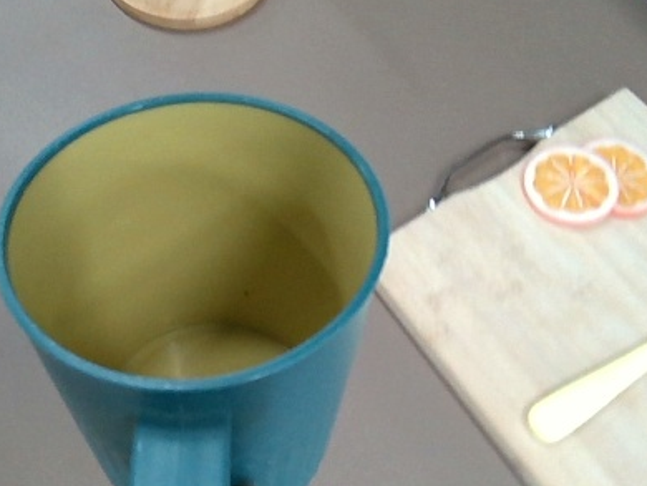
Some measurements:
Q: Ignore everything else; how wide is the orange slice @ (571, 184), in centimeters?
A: 5.9cm
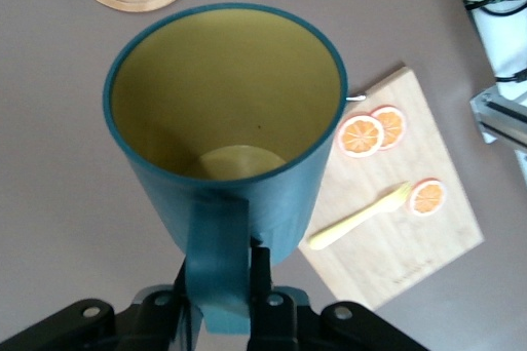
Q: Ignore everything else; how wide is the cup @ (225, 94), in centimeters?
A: 6.8cm
